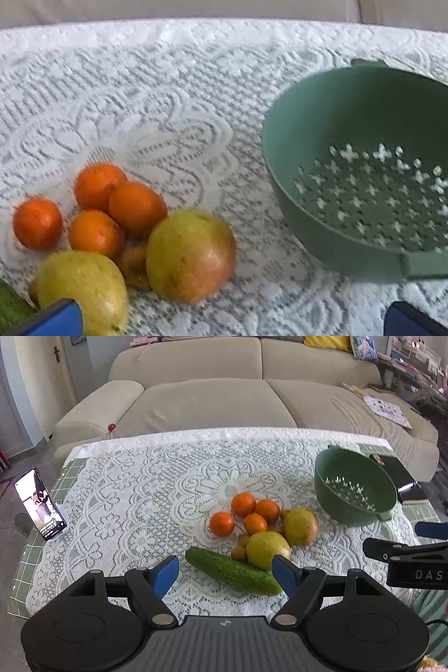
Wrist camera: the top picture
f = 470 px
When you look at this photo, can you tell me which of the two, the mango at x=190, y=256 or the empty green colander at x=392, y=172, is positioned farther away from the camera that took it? the empty green colander
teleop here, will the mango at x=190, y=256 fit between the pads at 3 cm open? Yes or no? no
